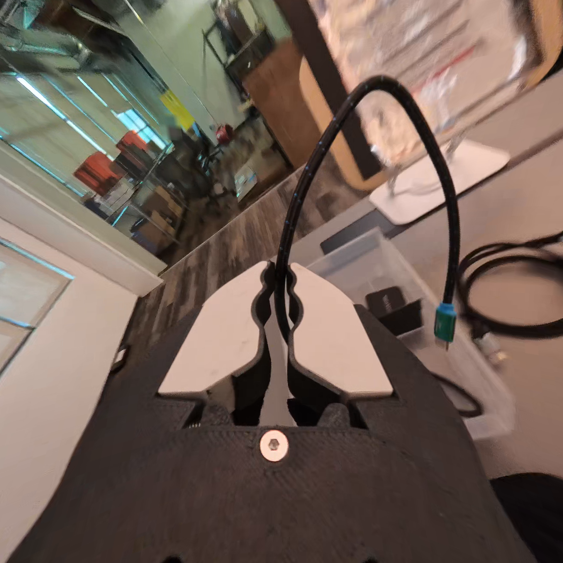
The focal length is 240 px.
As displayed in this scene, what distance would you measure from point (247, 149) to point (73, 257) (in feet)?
11.357

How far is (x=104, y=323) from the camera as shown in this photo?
2.618 metres

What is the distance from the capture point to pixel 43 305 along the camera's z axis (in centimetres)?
227.7

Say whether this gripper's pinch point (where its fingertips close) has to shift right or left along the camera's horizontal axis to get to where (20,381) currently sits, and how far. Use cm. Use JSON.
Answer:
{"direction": "left", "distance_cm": 202.4}

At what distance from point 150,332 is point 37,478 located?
1.236 m

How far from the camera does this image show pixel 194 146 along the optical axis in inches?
184.83

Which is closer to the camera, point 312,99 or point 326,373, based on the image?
point 326,373

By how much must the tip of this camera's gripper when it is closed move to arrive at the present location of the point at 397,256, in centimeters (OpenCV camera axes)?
(17.3, -2.8, 20.6)

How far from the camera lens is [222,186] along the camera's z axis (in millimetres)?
3405

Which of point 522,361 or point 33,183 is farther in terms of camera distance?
point 33,183

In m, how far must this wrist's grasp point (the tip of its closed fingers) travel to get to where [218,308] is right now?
0.059

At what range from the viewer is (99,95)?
485.4 centimetres

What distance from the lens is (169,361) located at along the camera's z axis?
7.2 cm

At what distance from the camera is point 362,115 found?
384mm

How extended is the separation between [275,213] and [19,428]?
2641mm

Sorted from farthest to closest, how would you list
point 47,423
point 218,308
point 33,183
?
1. point 33,183
2. point 47,423
3. point 218,308

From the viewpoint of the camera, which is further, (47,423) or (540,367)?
(47,423)

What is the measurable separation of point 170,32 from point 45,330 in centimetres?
624.0

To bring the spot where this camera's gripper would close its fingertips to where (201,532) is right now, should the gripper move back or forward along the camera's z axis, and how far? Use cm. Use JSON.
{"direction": "back", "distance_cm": 10.5}

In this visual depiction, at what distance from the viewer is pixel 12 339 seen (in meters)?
1.966

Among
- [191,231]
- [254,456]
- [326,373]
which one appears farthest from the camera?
[191,231]

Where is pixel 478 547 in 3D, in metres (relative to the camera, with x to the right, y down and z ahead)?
(0.032, 0.043, 0.038)

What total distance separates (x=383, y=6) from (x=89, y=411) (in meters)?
2.970

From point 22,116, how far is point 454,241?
5295 mm

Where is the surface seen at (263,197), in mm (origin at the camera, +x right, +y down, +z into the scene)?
(-214, -1008, 2843)

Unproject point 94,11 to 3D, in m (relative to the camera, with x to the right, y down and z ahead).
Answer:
(-3.251, -4.697, 4.115)

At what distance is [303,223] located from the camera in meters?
2.040
